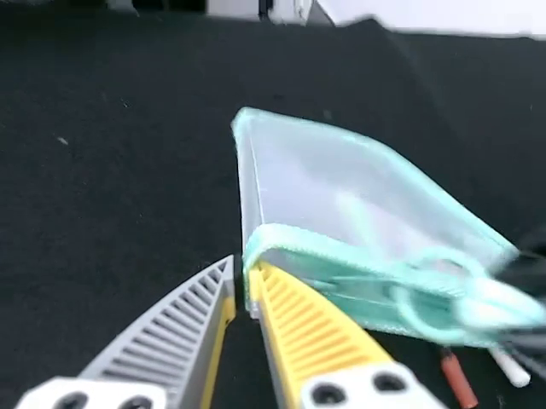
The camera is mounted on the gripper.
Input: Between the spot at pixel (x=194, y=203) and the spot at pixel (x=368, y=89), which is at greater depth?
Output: spot at pixel (x=368, y=89)
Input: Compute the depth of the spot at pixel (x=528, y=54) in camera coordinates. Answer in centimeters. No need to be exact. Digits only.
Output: 54
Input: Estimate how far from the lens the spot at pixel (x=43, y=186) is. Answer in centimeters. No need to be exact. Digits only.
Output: 25
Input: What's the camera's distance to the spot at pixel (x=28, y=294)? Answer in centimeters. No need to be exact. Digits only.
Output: 21
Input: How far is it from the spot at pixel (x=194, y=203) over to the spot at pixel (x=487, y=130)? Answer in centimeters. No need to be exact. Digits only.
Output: 32
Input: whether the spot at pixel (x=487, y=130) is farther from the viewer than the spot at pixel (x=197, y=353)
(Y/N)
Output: Y
